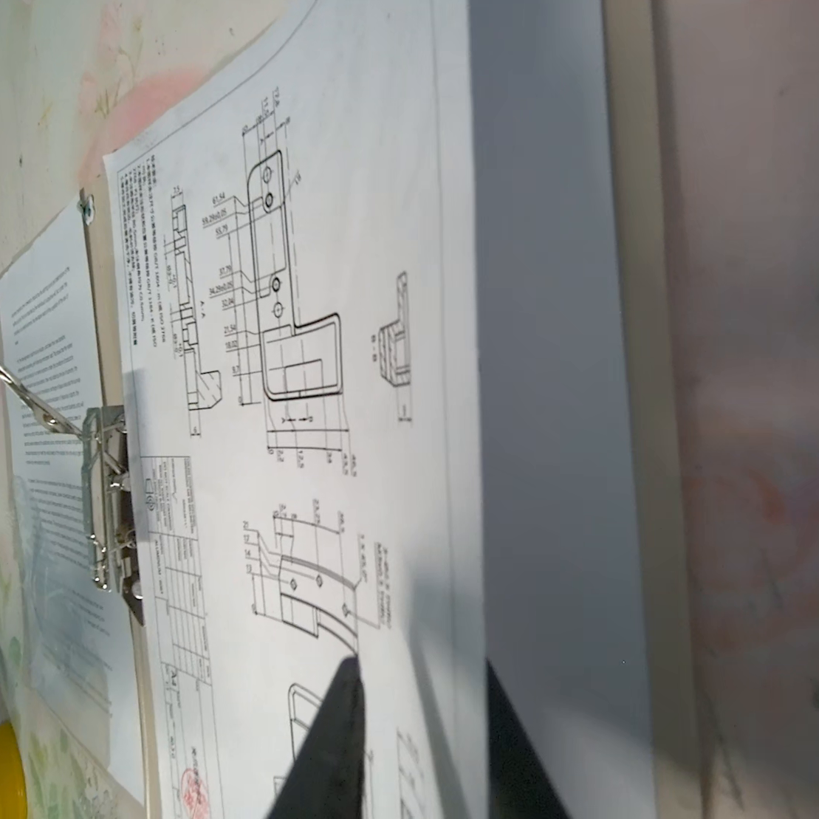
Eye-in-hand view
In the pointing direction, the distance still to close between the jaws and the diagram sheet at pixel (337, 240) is 71 mm.
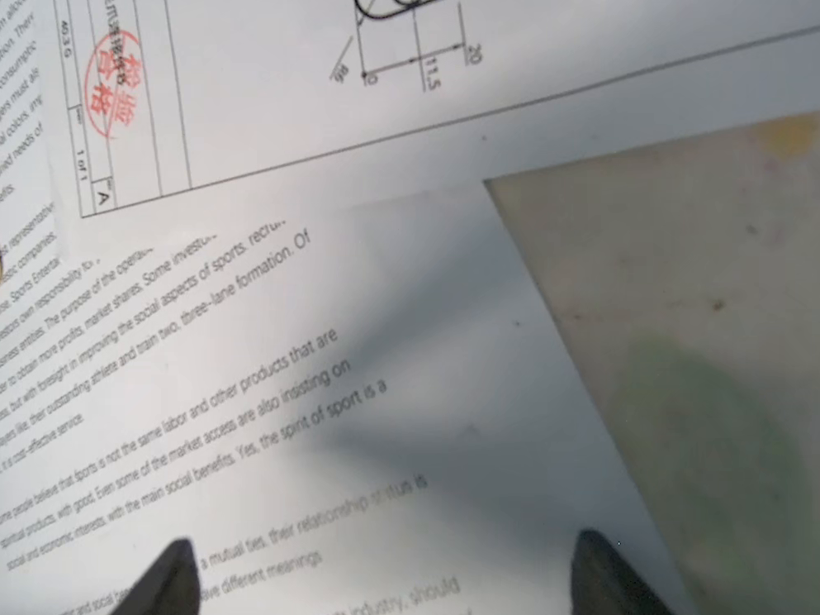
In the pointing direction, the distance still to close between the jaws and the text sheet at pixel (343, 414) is 25 mm.
